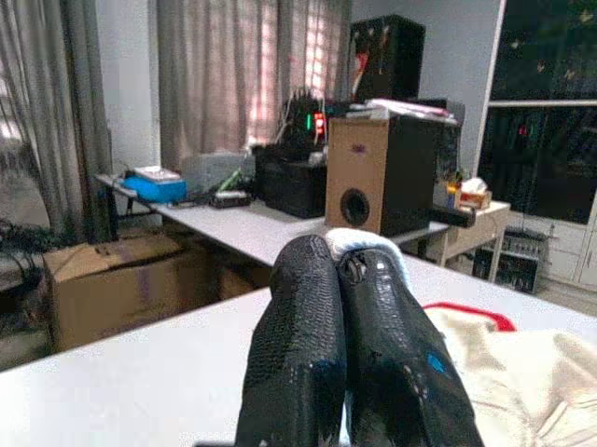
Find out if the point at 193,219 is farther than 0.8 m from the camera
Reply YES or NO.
YES
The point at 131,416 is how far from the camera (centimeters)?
40.6 cm
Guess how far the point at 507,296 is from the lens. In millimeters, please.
768 mm
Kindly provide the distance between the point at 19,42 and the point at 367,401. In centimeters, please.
206.0 cm
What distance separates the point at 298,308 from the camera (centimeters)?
6.6 cm
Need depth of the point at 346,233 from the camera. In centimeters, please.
9.5 cm
